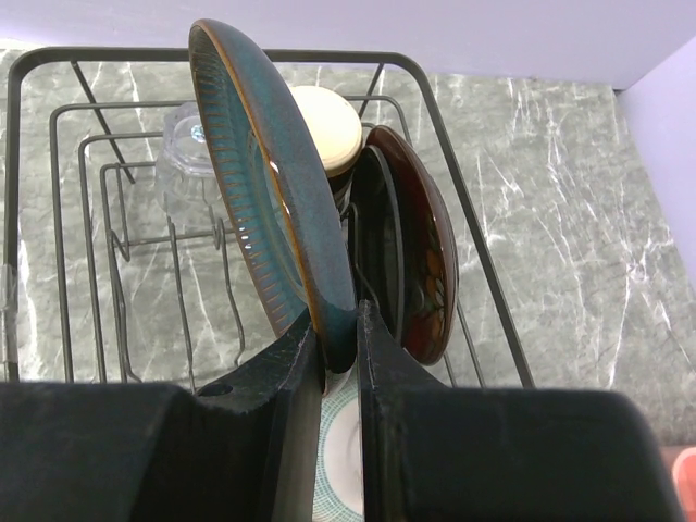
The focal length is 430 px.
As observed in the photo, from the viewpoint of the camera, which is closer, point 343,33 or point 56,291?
point 56,291

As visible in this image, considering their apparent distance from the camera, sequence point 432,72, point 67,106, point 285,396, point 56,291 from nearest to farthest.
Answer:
point 285,396
point 67,106
point 56,291
point 432,72

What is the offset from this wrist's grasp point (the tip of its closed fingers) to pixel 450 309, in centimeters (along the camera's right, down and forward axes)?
(5.6, 0.8, 7.8)

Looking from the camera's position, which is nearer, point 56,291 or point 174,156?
point 174,156

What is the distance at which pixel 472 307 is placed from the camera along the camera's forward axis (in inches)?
15.36

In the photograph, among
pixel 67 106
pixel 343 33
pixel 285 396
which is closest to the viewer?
pixel 285 396

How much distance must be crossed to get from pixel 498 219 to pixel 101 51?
0.353 meters

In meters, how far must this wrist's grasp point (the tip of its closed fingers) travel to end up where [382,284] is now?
0.107

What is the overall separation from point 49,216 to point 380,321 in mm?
303

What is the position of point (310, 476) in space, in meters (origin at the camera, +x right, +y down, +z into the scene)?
(-0.011, 0.054, 0.105)

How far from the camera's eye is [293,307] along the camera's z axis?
207 mm

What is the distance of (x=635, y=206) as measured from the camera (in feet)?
1.627

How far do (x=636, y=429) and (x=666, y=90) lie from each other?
0.649 metres

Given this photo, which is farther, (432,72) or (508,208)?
(432,72)

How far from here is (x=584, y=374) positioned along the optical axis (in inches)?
15.84

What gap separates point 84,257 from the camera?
1.017ft

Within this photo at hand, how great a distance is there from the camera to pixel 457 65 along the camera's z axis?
0.470m

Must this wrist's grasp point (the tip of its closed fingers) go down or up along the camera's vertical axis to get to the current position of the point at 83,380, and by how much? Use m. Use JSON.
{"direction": "down", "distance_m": 0.063}

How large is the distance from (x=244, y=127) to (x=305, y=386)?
0.430 ft

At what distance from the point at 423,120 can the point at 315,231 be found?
37.3 centimetres

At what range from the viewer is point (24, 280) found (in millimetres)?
294

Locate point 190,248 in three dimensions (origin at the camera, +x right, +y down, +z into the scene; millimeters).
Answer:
(-129, -8, 333)

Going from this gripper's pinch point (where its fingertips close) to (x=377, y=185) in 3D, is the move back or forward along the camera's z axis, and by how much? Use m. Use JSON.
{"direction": "forward", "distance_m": 0.102}

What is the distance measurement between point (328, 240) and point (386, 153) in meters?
0.155

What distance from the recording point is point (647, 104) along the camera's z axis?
0.545 meters

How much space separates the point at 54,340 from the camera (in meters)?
0.288

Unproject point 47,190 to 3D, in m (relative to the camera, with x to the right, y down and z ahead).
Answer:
(-0.231, -0.051, 0.316)
